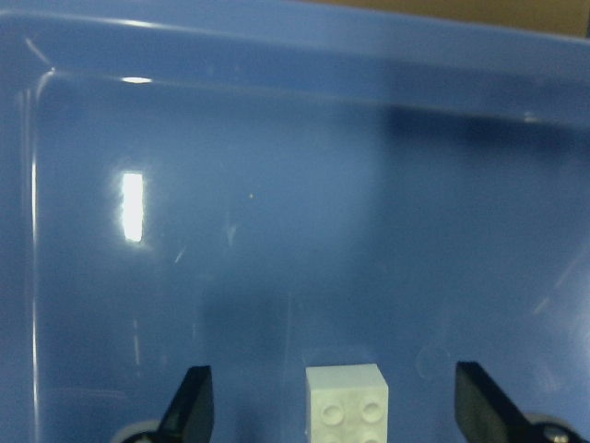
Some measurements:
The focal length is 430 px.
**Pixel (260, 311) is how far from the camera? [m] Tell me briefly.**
About 0.182 m from the camera.

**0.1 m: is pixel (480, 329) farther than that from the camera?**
Yes.

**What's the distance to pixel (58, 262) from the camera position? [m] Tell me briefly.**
About 0.172 m from the camera.

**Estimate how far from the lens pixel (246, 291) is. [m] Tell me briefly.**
I'd say 0.180 m.

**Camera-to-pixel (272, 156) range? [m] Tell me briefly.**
It's about 0.173 m away.

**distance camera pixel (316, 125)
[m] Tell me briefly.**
It's 0.172 m away.

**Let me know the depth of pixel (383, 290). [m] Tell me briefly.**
Estimated at 0.186 m.

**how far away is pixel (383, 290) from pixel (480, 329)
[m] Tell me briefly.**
About 0.050 m apart.

